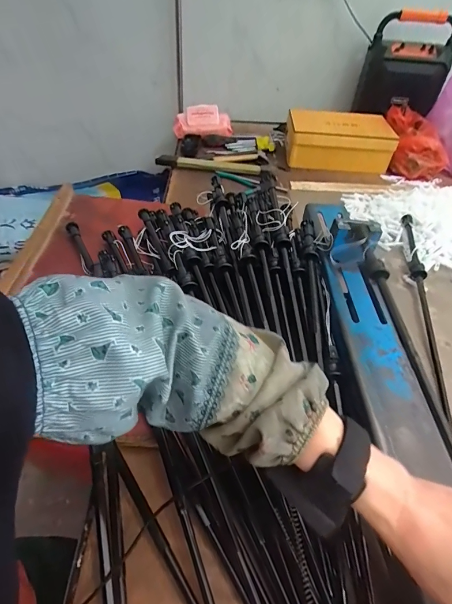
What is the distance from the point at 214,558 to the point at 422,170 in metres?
1.019

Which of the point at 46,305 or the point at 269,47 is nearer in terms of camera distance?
the point at 46,305

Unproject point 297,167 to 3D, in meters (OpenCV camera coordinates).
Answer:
(0.209, -0.392, 1.013)

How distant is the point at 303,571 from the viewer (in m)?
0.325

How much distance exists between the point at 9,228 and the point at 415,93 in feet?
4.873

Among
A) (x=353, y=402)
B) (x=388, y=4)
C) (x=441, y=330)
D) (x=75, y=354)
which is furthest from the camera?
(x=388, y=4)

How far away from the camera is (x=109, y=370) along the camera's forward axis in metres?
0.192

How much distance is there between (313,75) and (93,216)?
3.059ft

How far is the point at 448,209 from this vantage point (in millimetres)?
775

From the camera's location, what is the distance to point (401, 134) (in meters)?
0.949

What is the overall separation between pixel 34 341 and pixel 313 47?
1314 mm

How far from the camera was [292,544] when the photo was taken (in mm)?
334

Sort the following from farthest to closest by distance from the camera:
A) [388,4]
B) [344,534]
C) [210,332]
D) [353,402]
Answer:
[388,4], [353,402], [344,534], [210,332]

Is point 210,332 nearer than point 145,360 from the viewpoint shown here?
No

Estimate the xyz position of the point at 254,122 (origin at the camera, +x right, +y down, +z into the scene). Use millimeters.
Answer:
(100, -630, 1221)

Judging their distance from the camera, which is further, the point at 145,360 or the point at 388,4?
the point at 388,4

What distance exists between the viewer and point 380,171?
97.0 centimetres

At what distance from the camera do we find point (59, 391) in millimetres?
183

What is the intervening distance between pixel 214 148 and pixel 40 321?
100.4 centimetres

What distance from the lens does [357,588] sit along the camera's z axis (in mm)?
337

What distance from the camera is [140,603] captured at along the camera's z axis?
32.8 cm

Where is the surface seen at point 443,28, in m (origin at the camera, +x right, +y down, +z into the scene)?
(0.584, -0.733, 0.934)
